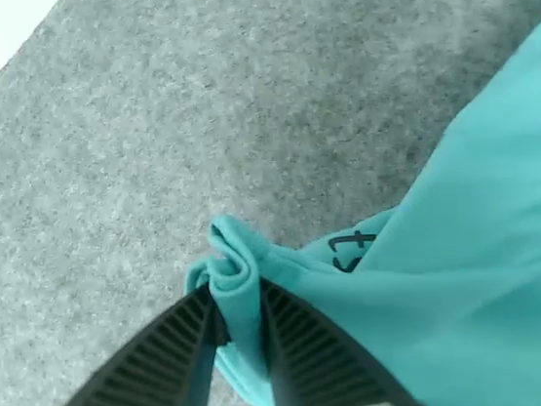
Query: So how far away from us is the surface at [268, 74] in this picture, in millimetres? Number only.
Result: 210
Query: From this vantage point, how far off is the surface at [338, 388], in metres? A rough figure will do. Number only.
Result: 0.09
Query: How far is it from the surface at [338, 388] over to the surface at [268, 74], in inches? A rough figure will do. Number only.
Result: 6
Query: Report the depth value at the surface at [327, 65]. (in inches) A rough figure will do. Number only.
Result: 8
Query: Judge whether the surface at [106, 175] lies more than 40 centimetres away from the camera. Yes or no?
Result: no
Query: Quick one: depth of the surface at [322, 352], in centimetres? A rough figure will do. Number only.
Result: 10
